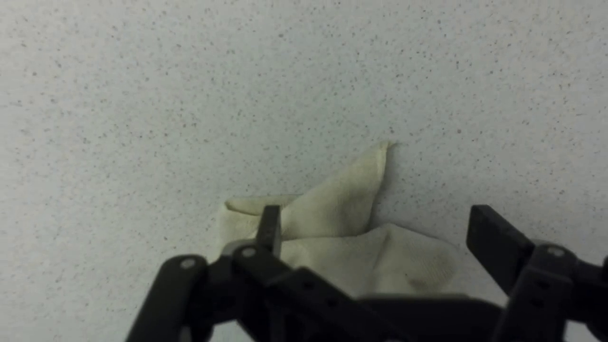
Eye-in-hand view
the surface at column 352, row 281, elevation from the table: 2.3 cm.
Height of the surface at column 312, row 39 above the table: 0.0 cm.
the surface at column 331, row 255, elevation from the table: 2.8 cm.
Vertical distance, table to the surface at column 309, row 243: 2.7 cm.
